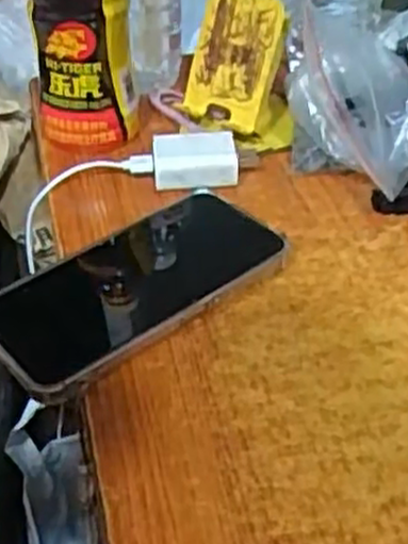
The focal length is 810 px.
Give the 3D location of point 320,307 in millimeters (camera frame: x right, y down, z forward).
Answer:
(61, 18, 441)

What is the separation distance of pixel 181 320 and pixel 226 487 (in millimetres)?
98

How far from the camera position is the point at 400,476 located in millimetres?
361

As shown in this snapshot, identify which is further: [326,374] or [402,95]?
[402,95]

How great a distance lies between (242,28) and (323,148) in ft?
0.333

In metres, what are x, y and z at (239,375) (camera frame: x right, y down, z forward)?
(0.017, 0.050, 0.404)

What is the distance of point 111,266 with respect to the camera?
63.0cm

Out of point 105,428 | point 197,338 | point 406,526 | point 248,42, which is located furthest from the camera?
point 248,42

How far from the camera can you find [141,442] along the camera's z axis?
0.372 m

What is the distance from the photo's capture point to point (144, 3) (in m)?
0.581

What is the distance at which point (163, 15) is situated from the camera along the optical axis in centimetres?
59.5

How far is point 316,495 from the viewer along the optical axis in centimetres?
35.2

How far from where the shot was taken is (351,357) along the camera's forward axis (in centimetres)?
41.3

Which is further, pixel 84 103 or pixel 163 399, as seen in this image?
pixel 84 103

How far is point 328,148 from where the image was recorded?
508 millimetres

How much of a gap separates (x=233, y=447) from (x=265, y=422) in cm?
2.1

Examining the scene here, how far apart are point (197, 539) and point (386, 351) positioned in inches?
5.50

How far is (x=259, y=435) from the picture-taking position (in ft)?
1.233

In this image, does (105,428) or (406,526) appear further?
(105,428)

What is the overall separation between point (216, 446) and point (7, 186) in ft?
1.451

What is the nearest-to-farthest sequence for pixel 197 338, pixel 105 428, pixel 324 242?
1. pixel 105 428
2. pixel 197 338
3. pixel 324 242

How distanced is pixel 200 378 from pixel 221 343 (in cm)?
2.7

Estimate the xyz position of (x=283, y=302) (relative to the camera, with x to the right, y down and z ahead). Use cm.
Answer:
(4.3, 1.6, 44.5)
